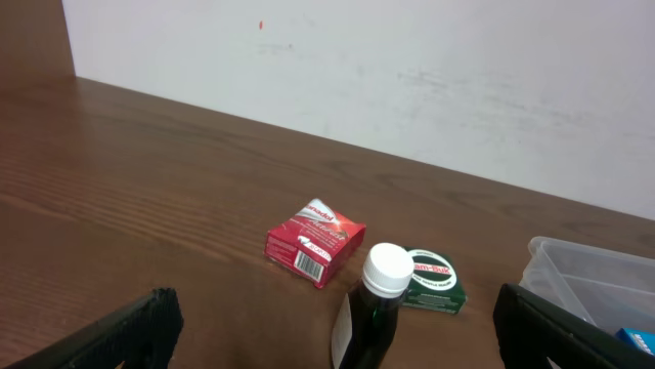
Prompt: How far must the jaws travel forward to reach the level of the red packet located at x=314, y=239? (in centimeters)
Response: 19.5

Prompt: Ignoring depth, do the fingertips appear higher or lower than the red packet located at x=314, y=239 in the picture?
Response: lower

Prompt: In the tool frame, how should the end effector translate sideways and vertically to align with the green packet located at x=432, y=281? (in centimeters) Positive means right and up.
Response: [9.9, -15.3]

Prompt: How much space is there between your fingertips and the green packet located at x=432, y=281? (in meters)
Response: 0.255

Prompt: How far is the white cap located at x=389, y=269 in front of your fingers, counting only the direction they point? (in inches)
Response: 3.4

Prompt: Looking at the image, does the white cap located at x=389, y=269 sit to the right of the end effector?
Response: yes

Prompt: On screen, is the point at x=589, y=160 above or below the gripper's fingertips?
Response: above

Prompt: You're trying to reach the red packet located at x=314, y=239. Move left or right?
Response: left

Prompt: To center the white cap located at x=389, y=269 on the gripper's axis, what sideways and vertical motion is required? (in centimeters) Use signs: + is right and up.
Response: [3.6, -6.1]

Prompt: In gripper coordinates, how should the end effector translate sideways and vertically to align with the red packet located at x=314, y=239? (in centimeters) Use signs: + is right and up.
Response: [-1.5, -11.6]

